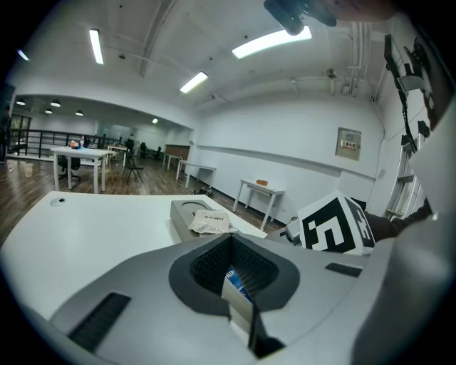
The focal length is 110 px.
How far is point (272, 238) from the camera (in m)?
0.162
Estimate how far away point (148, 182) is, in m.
2.496
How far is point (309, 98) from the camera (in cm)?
168.6
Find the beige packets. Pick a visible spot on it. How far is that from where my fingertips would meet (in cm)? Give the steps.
Where the fingertips would meet: at (237, 230), depth ≈ 11.0 cm
Beige packets: at (208, 223), depth ≈ 22.3 cm
Ahead = object depth - fingertip depth = 22.3 - 11.0 = 11.3 cm
Right of the fingertips ≈ -5.4 cm
Down from the fingertips ≈ 3.8 cm
Distance = sqrt(ahead^2 + right^2 + down^2) = sqrt(11.3^2 + (-5.4)^2 + 3.8^2) = 13.1 cm
